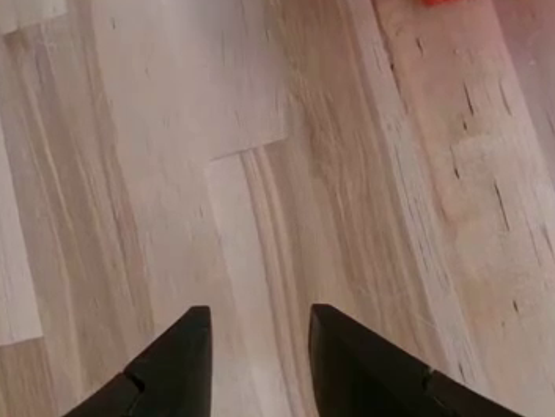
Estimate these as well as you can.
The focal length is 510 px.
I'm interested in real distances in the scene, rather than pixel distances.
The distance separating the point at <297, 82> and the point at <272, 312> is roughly 9.9cm.
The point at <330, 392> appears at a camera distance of 9.0cm.
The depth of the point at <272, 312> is 21.5cm.
